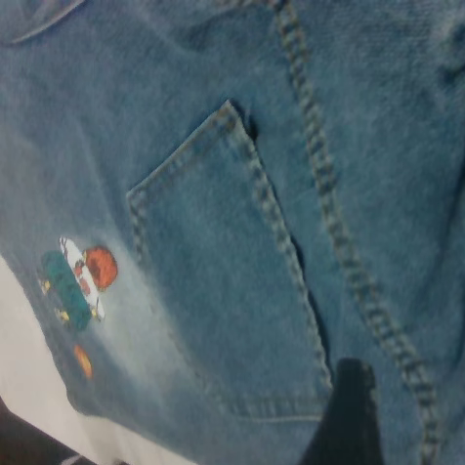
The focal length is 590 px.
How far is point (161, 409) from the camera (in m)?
0.39
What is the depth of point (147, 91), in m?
0.26
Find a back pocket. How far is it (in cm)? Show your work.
Location: (216, 249)
Endpoints: (174, 152), (288, 417)
Apparent span = sqrt((288 - 174)^2 + (417 - 152)^2) = 288 px
Real span: about 13.0 cm
Distance = focal length * real span / apparent span = 590 * 13.0 / 288 = 26.6 cm
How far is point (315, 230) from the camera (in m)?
0.21
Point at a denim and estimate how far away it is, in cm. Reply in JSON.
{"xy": [330, 144], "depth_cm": 18.9}
